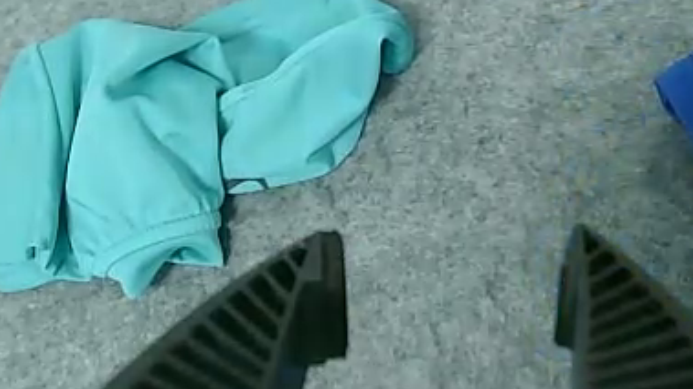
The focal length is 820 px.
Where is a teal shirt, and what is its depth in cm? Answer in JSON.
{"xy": [161, 136], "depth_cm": 36.5}
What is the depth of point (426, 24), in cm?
41.0
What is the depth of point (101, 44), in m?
0.403
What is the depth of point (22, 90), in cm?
42.2
